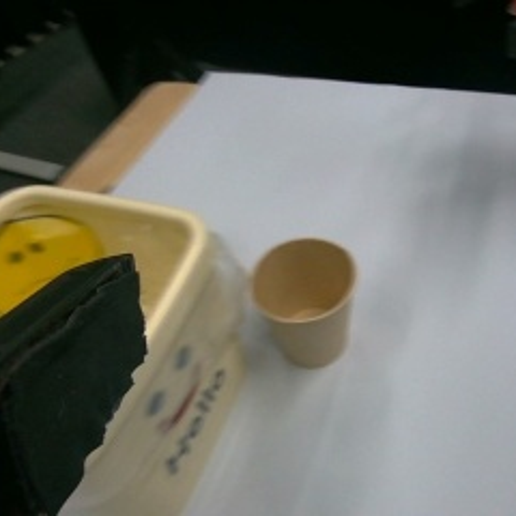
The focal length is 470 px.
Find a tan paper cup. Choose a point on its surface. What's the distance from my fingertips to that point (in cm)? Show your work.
Where the fingertips would meet: at (355, 289), depth: about 11.4 cm
Tan paper cup: at (304, 274), depth: about 36.4 cm
Ahead = object depth - fingertip depth = 36.4 - 11.4 = 25.0 cm
Right of the fingertips: about -1.9 cm
Down from the fingertips: about 0.5 cm
Straight-line distance = sqrt(ahead^2 + right^2 + down^2) = sqrt(25.0^2 + (-1.9)^2 + 0.5^2) = 25.1 cm
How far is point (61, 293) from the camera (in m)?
0.073
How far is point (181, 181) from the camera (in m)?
0.525
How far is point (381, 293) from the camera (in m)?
0.402
